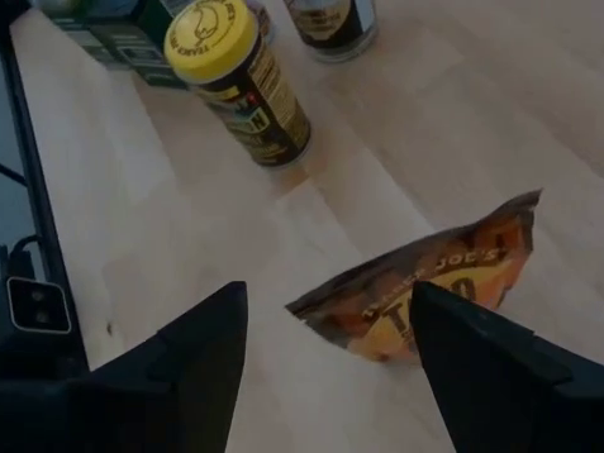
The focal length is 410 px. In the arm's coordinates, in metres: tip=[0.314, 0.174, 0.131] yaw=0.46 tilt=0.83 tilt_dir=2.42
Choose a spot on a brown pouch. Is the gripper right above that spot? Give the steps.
Brown pouch: pixel (472, 266)
Where the gripper would land: (360, 315)
Gap right in the picture ≈ 0.037 m
Gap up in the picture ≈ 0.016 m
Picture right, in the arm's axes = (cos(yaw), sin(yaw)) = (cos(0.46), sin(0.46)) = (0.896, 0.444)
Picture up, in the arm's axes = (-sin(yaw), cos(yaw)) = (-0.444, 0.896)
Move = gap right × picture right + gap up × picture up = 0.037 × (0.896, 0.444) + 0.016 × (-0.444, 0.896) = (0.026, 0.031) m
Goal = tip + move = (0.314, 0.174) + (0.026, 0.031) = (0.340, 0.205) m
Length of the move = √(0.026² + 0.031²) = 0.040 m
Lined up (within 0.02 m)? 0.040 ≥ 0.02, so no
